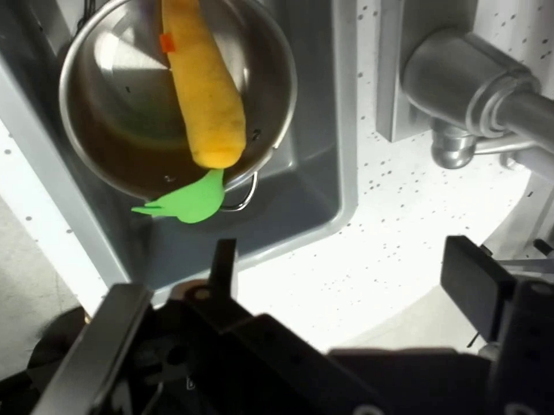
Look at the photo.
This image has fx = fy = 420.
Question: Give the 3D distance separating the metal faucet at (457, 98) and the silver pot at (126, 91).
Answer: 7.8 inches

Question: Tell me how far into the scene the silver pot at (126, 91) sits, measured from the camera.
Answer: 10.2 inches

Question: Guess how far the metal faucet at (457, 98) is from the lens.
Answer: 9.7 inches

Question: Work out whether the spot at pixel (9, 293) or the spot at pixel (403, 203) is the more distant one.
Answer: The spot at pixel (9, 293)

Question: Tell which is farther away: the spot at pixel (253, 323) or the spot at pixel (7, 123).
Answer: The spot at pixel (7, 123)

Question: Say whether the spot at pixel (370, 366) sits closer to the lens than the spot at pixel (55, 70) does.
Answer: Yes

